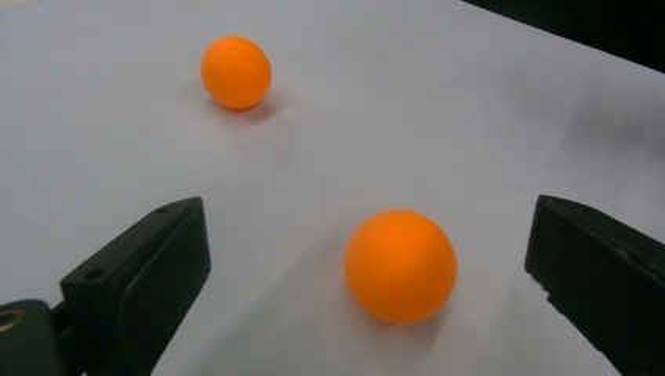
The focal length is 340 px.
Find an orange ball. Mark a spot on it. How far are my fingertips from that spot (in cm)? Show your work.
Where the fingertips would meet: pixel (361, 210), depth ≈ 11.4 cm
Orange ball: pixel (400, 262), depth ≈ 10.8 cm
Ahead = object depth - fingertip depth = 10.8 - 11.4 = -0.6 cm
Right of the fingertips ≈ 1.2 cm
Down from the fingertips ≈ 1.6 cm
Straight-line distance = √(ahead² + right² + down²) = √((-0.6)² + 1.2² + 1.6²) = 2.1 cm
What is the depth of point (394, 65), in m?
0.28
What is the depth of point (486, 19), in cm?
39.3
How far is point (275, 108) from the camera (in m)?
0.22
